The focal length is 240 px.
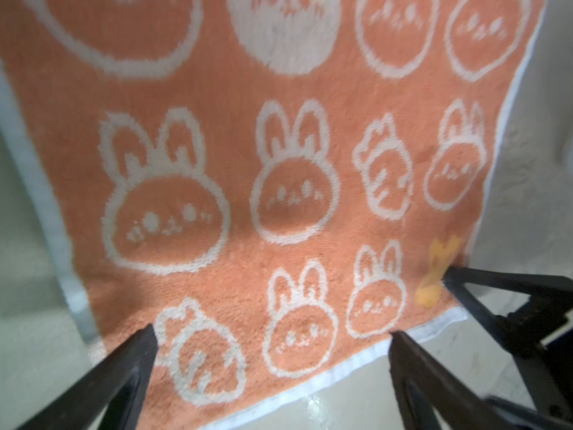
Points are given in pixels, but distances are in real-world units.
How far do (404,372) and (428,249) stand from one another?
122 mm

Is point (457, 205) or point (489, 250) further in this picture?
point (489, 250)

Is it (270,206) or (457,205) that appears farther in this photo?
(457,205)

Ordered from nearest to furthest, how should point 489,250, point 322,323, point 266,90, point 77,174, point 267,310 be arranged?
point 77,174, point 266,90, point 267,310, point 322,323, point 489,250

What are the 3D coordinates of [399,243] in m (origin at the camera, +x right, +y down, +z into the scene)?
(0.078, 0.018, 0.173)

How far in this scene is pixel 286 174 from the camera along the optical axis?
123 mm

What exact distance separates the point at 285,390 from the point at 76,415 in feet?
0.439

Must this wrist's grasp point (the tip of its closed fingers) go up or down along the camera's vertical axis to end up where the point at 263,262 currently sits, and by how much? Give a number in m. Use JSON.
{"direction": "up", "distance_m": 0.024}

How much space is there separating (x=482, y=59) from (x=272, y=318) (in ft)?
0.659

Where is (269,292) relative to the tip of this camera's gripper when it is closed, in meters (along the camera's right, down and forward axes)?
(-0.004, -0.007, 0.043)

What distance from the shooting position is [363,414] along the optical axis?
0.212m

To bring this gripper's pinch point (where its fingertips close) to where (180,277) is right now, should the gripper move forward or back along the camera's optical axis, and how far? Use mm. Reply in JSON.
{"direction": "forward", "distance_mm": 19}

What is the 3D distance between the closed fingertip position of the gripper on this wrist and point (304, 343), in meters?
0.074

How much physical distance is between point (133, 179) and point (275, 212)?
6.6cm

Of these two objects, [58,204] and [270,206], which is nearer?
[58,204]

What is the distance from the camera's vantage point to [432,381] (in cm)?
7.4

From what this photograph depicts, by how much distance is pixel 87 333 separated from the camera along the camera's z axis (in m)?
0.103

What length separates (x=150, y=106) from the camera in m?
0.091

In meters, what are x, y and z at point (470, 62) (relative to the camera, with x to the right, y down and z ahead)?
(0.114, -0.089, 0.154)

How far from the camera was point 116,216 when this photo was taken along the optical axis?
9.6 centimetres

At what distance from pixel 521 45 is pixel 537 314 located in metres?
0.177

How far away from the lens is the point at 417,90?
0.143 m

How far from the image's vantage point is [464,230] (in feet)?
0.659

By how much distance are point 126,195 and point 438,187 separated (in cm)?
18.9

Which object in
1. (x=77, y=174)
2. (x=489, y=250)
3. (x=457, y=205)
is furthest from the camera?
(x=489, y=250)

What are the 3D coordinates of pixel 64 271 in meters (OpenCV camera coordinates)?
(-0.091, 0.022, 0.094)

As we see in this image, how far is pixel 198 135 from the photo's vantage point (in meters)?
0.101
